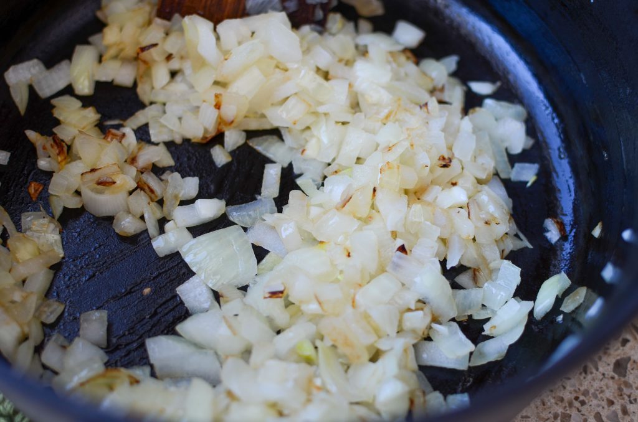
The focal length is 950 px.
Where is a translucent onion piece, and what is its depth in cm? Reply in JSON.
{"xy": [221, 257], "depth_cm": 27.9}
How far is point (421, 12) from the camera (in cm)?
34.9
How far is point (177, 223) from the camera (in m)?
0.287
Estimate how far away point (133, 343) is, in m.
0.267
